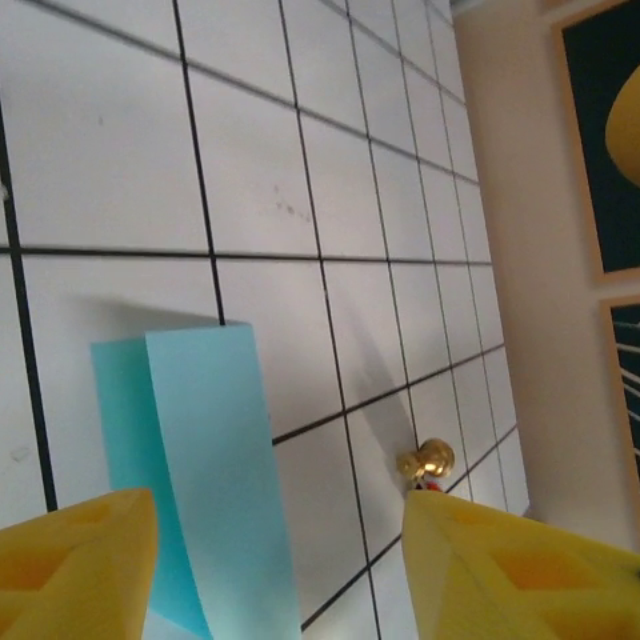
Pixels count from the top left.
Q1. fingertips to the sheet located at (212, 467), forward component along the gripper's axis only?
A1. about 4.7 inches

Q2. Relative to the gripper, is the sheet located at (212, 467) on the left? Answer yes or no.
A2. yes

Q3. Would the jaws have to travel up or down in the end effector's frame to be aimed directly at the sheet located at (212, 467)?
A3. down

